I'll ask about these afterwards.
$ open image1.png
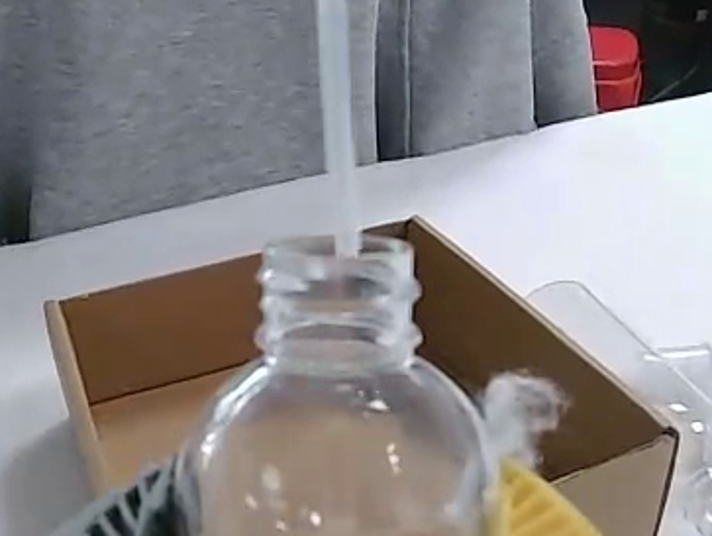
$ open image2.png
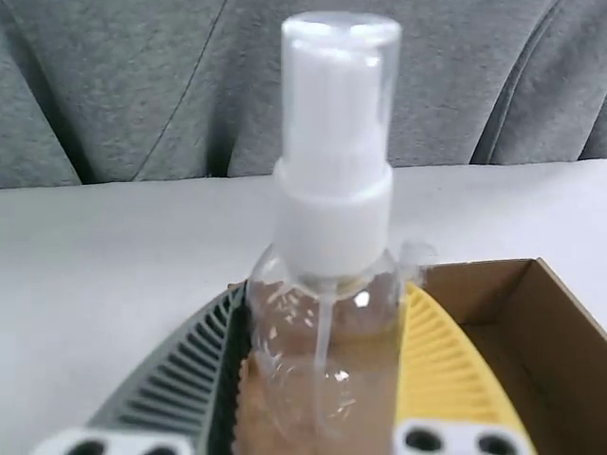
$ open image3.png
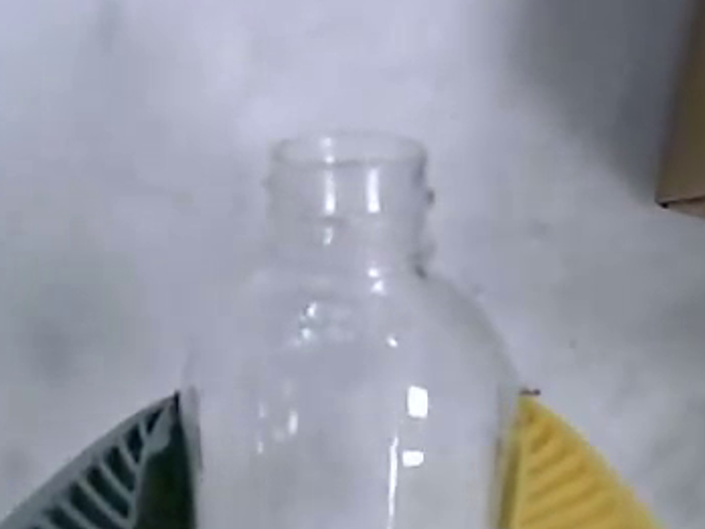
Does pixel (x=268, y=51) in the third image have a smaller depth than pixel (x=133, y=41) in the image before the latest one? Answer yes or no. Yes
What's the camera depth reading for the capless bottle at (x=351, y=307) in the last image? About 13.1 cm
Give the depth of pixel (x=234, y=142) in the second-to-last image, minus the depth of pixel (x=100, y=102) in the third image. 17.9 cm
